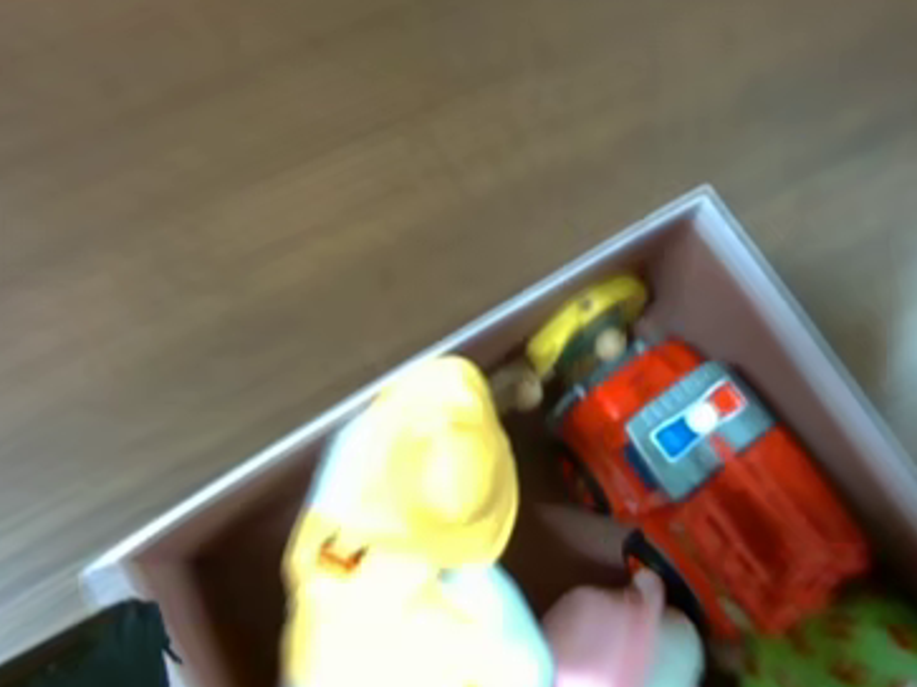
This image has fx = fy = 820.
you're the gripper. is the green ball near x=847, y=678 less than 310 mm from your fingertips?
yes
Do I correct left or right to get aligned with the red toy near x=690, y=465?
right
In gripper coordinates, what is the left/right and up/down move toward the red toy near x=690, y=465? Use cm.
3.7 cm to the right, 6.6 cm down
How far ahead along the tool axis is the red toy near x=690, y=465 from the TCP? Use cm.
about 13.5 cm
